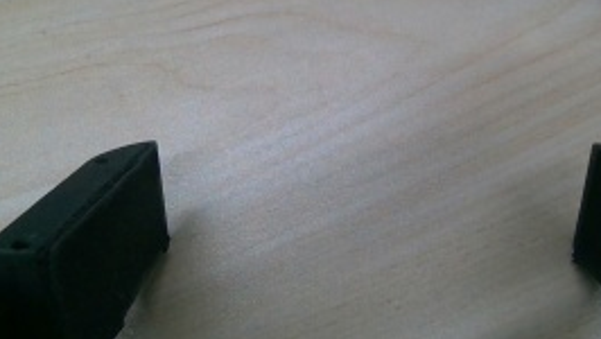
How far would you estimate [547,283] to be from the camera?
0.325ft

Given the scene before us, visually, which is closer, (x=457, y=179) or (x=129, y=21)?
(x=457, y=179)

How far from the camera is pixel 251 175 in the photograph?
0.11 m

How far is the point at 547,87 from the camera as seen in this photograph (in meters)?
0.12

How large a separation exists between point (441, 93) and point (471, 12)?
28 mm

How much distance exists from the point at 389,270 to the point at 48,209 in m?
0.06

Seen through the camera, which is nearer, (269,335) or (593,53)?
(269,335)

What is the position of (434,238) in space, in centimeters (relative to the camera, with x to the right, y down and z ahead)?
(2.9, 1.5, 10.4)

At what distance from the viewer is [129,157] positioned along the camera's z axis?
0.270 ft

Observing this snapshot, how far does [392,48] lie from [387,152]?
3.0 cm

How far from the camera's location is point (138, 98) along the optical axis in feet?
0.40

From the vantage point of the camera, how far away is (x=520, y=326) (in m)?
0.10

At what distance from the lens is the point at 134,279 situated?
81 mm

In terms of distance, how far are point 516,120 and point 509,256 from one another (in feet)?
0.11

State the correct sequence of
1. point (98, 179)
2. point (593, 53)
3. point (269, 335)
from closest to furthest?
point (98, 179) < point (269, 335) < point (593, 53)

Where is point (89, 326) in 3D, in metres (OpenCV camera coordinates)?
(-0.028, 0.021, 0.069)

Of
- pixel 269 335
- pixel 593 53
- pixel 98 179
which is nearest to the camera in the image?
pixel 98 179

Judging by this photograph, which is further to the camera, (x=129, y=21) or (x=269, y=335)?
(x=129, y=21)

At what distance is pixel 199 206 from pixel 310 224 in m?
0.03

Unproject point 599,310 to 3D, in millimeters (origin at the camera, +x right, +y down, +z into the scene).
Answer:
(60, 28, 96)

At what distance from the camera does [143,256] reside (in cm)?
8.4

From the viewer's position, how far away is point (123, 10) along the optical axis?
13.3 cm

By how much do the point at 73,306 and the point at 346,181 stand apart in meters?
0.06
